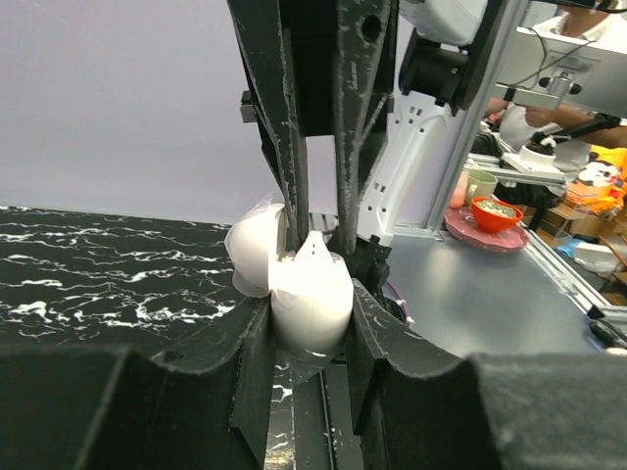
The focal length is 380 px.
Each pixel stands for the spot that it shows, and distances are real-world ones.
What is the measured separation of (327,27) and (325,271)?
0.326 ft

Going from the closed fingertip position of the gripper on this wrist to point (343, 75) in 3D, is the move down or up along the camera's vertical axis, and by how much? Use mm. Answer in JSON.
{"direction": "up", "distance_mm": 79}

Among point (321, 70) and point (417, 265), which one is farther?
point (417, 265)

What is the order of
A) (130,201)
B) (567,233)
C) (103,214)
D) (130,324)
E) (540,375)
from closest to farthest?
(540,375)
(130,324)
(103,214)
(130,201)
(567,233)

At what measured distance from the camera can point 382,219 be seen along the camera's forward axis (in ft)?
1.60

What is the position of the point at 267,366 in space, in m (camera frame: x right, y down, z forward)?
(-0.013, 0.035, 0.104)

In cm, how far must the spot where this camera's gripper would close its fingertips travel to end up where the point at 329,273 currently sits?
4.0

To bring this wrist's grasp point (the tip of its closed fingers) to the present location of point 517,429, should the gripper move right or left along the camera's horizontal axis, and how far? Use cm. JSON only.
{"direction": "right", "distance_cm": 1.8}

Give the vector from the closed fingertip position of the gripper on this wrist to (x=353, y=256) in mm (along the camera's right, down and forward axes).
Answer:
(52, 3, 348)

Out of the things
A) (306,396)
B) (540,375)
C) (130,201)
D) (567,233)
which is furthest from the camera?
(567,233)

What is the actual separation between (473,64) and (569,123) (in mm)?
1107

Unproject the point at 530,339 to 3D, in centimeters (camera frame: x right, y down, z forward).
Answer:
(35.2, 16.4, 61.8)

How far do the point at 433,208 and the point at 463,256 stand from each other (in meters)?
0.13

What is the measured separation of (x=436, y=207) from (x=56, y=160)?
79.0 centimetres

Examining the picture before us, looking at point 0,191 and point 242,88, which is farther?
point 0,191

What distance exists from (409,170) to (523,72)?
574 mm

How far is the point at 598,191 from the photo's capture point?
277.0 cm

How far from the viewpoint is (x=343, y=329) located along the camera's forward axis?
110mm

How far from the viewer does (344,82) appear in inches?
5.47

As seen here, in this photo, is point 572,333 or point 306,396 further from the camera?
point 572,333

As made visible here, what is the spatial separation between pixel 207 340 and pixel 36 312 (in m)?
0.55

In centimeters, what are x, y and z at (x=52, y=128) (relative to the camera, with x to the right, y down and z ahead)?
(-48.7, -20.4, 70.0)

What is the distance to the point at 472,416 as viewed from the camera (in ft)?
0.12

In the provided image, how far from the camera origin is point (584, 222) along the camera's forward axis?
2.79 m

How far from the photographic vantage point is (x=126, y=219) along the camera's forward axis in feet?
2.37

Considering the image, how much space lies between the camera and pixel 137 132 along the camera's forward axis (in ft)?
2.36

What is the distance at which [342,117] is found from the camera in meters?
0.14
